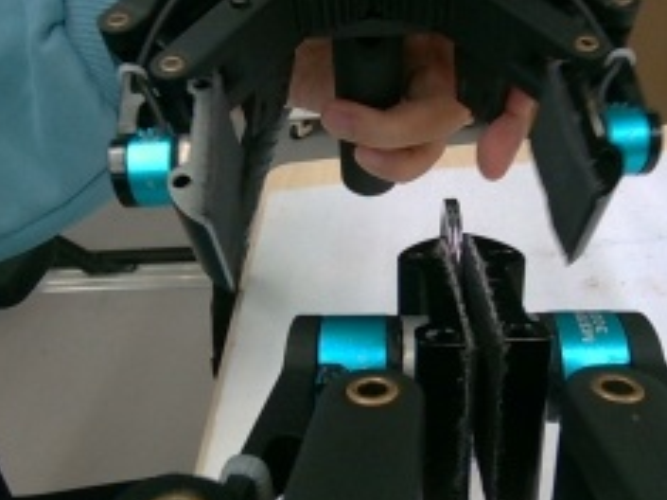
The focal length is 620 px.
Prompt: Need depth of the surface at 313,228 from the camera. Give it in meters.
Response: 0.511

Prompt: In this picture, how far from the camera is the surface at 103,438 in meters?
Response: 1.308

Prompt: What is the distance between the camera and the surface at 180,180 in meters?
Response: 0.131

Prompt: The surface at 180,421 closer than 0.8 m to the lens? Reply YES or NO.
Response: NO.

Prompt: What distance is the surface at 435,234 from the camera at in meters?
Response: 0.476

Prompt: What's the z-distance of the surface at 356,245 from the camera in meters?
Response: 0.480

